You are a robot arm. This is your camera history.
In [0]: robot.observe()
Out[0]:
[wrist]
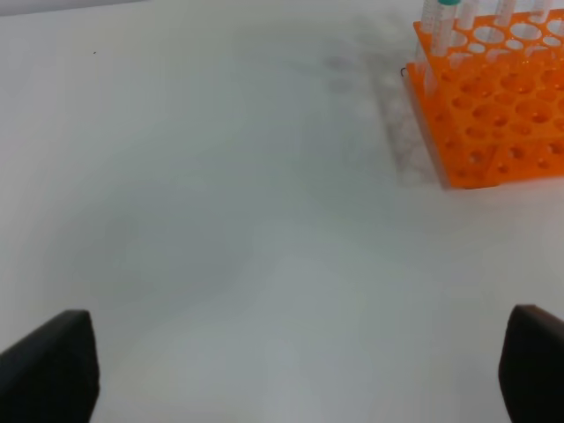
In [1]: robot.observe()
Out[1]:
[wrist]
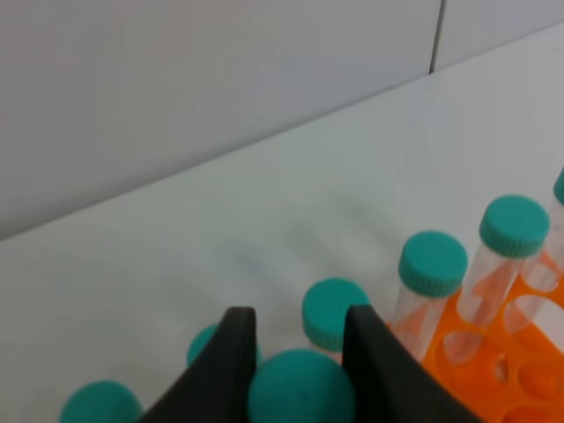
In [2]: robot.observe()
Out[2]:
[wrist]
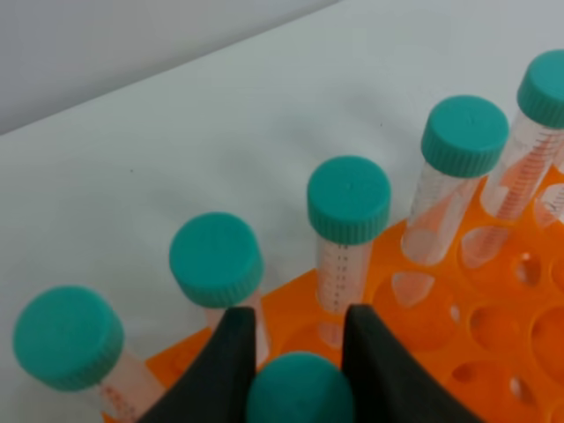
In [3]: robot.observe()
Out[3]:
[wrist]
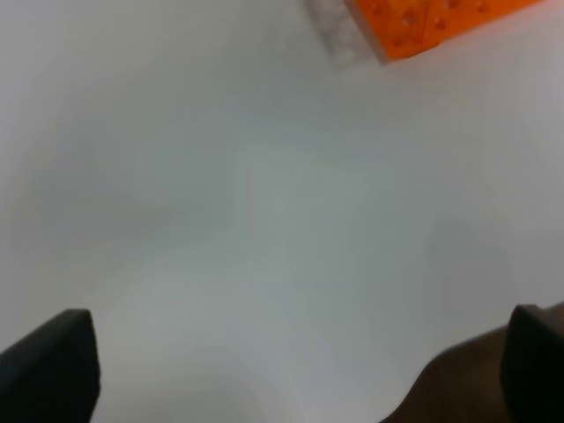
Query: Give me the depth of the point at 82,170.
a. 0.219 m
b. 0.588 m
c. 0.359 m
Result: c.
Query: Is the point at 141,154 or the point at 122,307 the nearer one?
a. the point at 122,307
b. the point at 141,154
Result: a.
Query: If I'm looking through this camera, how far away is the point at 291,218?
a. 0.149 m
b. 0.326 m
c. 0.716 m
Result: b.
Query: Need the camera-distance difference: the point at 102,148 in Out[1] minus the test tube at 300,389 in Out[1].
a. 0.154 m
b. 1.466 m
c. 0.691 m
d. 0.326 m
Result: d.
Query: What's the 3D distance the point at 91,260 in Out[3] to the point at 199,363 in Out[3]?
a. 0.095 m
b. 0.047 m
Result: a.
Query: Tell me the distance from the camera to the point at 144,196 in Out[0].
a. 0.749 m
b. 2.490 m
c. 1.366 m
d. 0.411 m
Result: d.
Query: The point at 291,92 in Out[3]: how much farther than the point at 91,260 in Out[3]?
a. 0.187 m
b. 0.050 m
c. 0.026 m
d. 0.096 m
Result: b.
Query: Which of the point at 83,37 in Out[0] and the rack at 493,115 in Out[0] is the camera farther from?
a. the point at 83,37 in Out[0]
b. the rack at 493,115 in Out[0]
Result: a.
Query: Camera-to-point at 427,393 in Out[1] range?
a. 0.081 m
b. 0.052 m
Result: a.
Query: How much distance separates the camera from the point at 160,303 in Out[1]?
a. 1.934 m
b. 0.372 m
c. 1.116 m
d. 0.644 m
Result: b.
